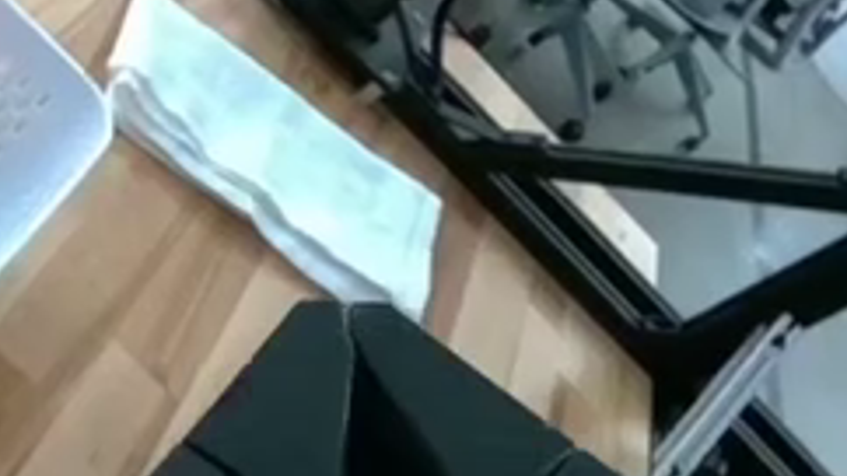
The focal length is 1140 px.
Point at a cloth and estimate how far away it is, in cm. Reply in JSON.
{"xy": [208, 113], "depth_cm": 63.3}
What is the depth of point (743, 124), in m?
3.832
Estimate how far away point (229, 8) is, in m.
0.735
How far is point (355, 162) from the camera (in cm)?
70.6
